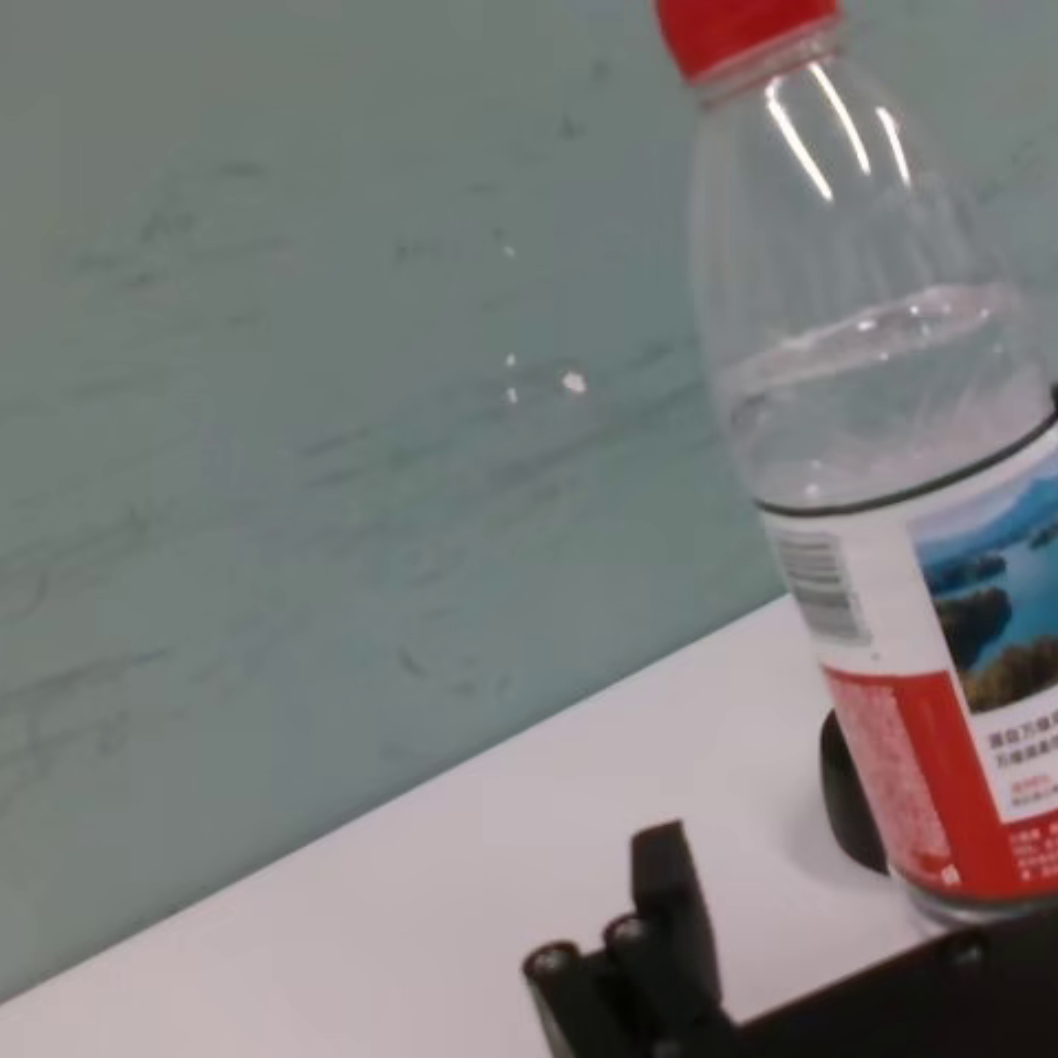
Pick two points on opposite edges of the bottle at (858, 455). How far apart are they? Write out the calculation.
Physical size ≈ 5.9 cm
Endpoints: (749, 491), (1049, 395)
Apparent size = sqrt((1049 - 749)^2 + (491 - 395)^2) = 315 px
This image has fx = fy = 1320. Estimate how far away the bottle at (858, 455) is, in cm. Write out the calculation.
Depth = focal length * physical size / apparent size = 1320 * 5.9 / 315 = 24.7 cm
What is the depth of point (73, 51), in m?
0.448
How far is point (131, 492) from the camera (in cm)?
47.5
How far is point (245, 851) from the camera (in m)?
0.509
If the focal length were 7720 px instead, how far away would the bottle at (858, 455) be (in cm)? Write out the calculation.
Depth = focal length * physical size / apparent size = 7720 * 5.9 / 315 = 144.6 cm
